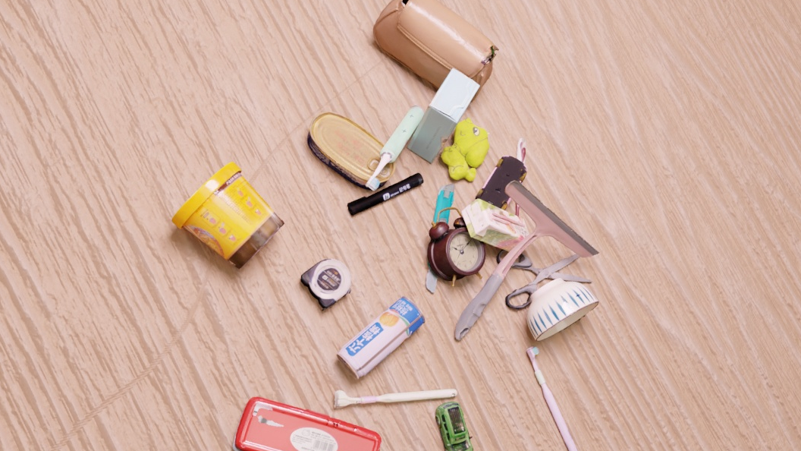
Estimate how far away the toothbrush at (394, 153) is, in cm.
107.4
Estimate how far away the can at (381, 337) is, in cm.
103.5
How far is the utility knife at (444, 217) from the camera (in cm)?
112.0
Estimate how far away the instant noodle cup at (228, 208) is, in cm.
98.6
